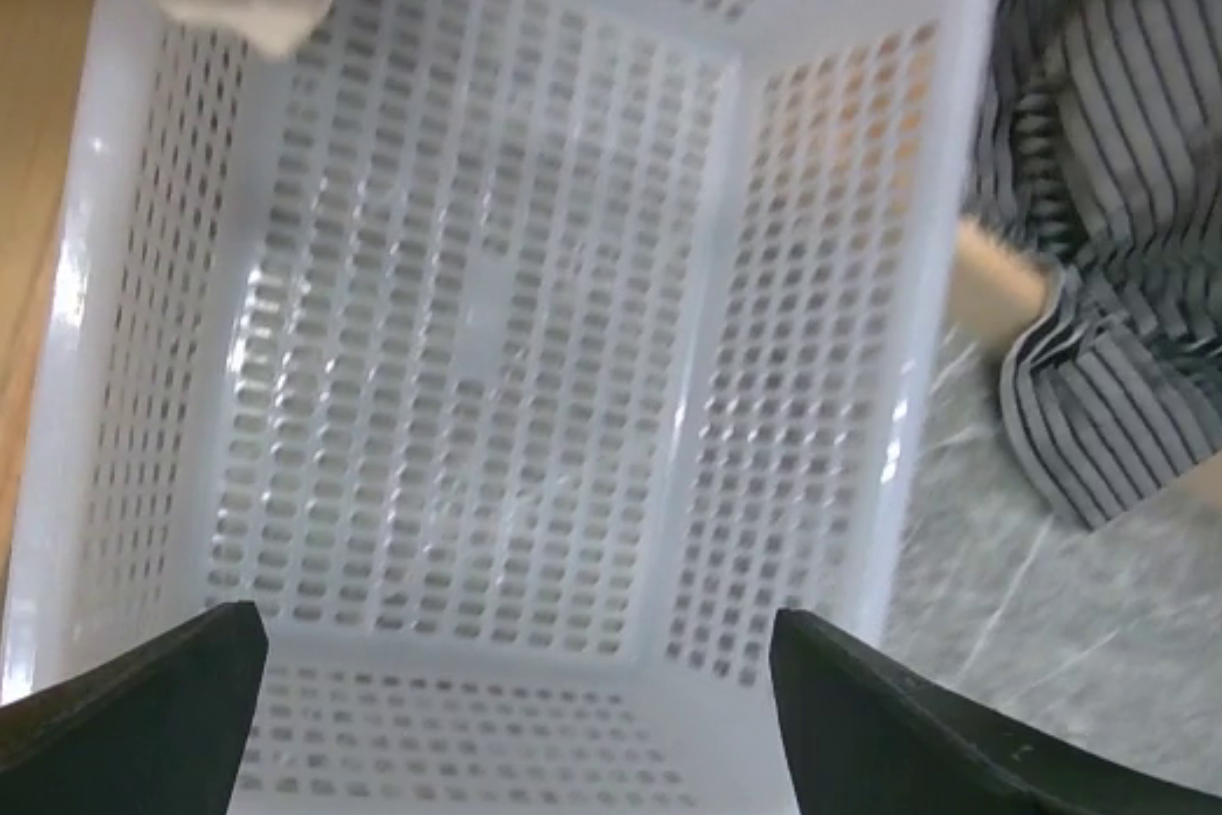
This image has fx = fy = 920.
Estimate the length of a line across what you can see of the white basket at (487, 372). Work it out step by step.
Physical span ≈ 26.6 cm
Edge pixels: (44, 360), (919, 436)
Apparent span = √((919 − 44)² + (436 − 360)²) = 878 px
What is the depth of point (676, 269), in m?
0.39
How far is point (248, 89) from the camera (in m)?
0.32
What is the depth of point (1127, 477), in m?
0.45
